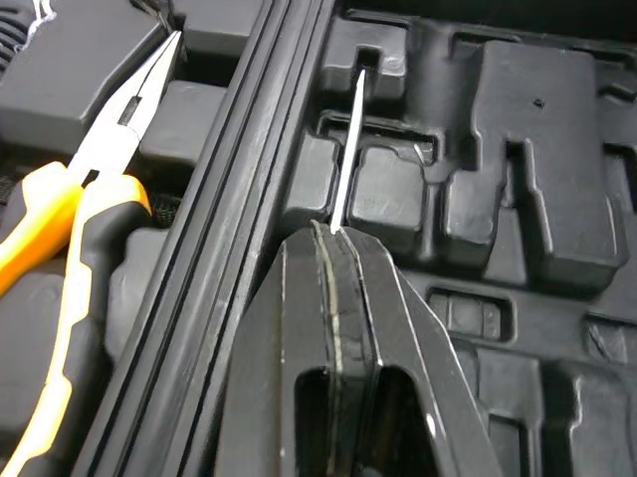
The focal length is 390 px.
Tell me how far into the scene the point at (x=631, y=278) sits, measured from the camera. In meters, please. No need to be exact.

Measured from the camera, the point at (x=631, y=278) is 0.12 meters away.

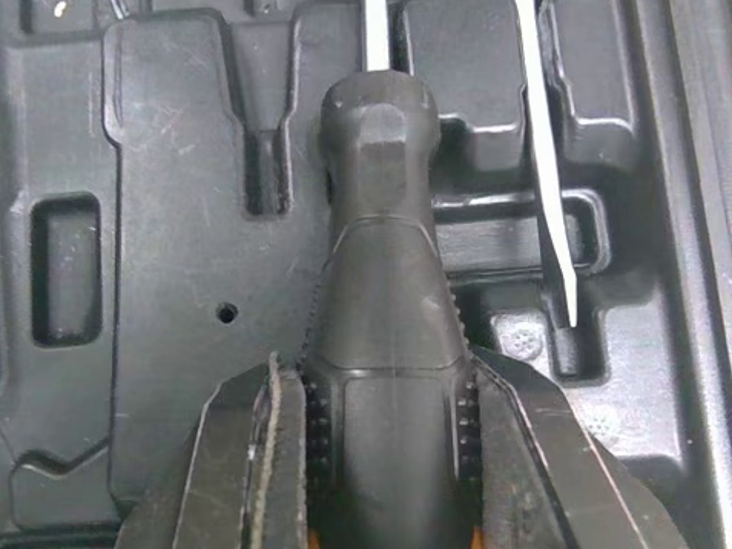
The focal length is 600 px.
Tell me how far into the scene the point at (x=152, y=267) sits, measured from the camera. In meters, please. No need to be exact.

Measured from the camera, the point at (x=152, y=267) is 0.11 meters away.

